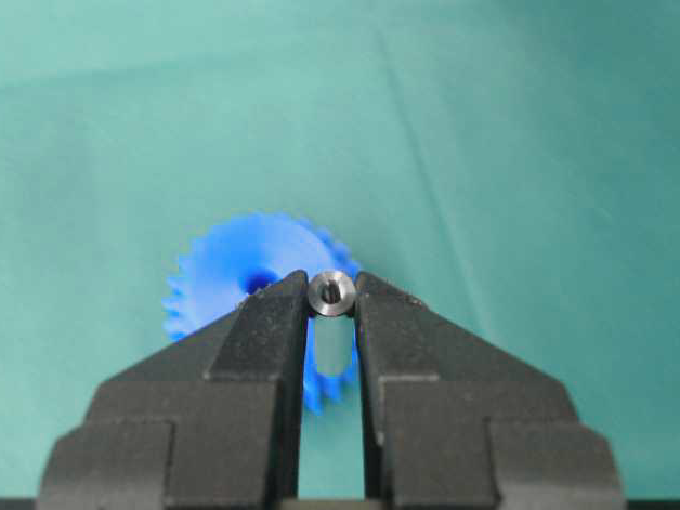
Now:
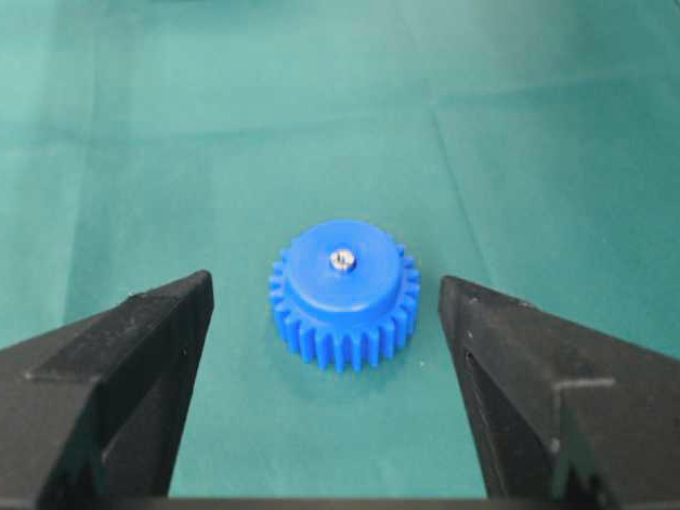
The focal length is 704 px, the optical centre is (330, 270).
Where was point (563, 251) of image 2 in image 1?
[554, 230]
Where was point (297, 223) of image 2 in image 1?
[206, 206]
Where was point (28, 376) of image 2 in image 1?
on the gripper
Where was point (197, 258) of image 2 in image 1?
[75, 266]
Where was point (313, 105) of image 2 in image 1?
[223, 29]
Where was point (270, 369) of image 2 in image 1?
hidden
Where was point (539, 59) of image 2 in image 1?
out of view
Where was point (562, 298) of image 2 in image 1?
[554, 298]
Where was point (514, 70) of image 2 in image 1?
out of view
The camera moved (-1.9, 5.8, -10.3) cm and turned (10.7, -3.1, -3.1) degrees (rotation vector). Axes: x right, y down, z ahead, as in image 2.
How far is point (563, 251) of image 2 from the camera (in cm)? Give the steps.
Match in image 1: (554, 230)
Lens distortion: small
Without the rotation = (554, 230) rotated by (-10.7, 3.1, 3.1) degrees = (597, 376)
Shift in y = 376 − 251 = 125 px
Pixels from centre = 376 − 270 = 106 px
Depth = (focal length × move down − pixels from centre × move ahead) ÷ shift = (704 × 5.8 − 106 × (-10.3)) ÷ 125 = (4083.2 − (-1091.8)) ÷ 125 = 5175 ÷ 125 = 41.4 cm
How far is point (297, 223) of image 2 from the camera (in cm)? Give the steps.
Match in image 1: (206, 206)
Lens distortion: small
Without the rotation = (206, 206) rotated by (-10.7, 3.1, 3.1) degrees = (245, 332)
Shift in y = 332 − 223 = 109 px
Pixels from centre = 332 − 270 = 62 px
Depth = (focal length × move down − pixels from centre × move ahead) ÷ shift = (704 × 5.8 − 62 × (-10.3)) ÷ 109 = (4083.2 − (-638.6)) ÷ 109 = 4721.8 ÷ 109 = 43.3 cm
